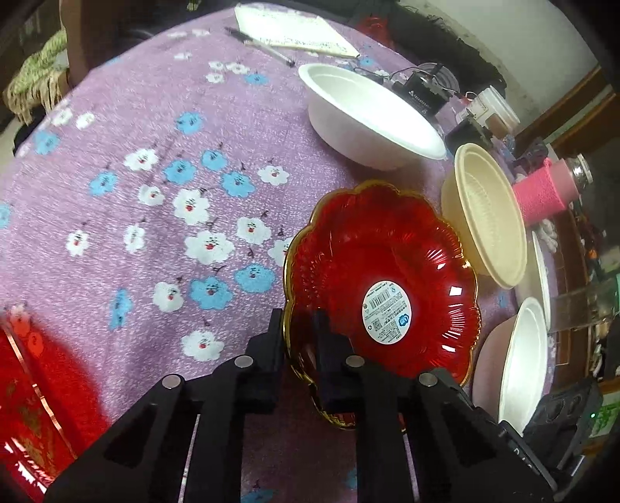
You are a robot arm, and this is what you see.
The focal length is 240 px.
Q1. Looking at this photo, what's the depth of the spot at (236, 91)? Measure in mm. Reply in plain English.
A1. The distance between the lens and the spot at (236, 91) is 174 millimetres.

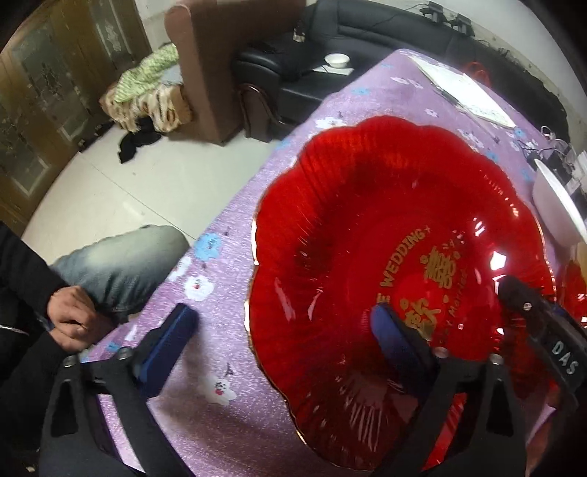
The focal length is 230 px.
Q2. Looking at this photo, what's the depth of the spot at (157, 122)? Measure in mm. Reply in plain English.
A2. The distance between the lens and the spot at (157, 122) is 1208 millimetres.

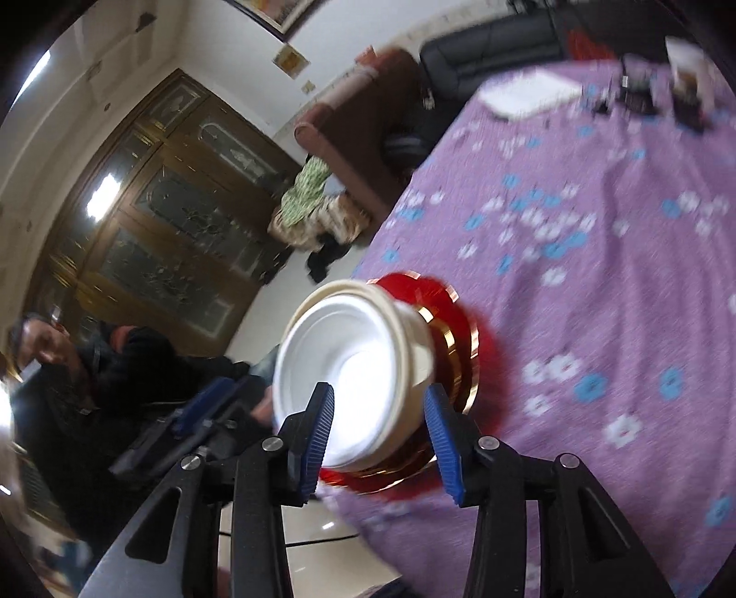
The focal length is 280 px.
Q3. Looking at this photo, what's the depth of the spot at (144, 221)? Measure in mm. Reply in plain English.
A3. The distance between the lens and the spot at (144, 221) is 2013 millimetres.

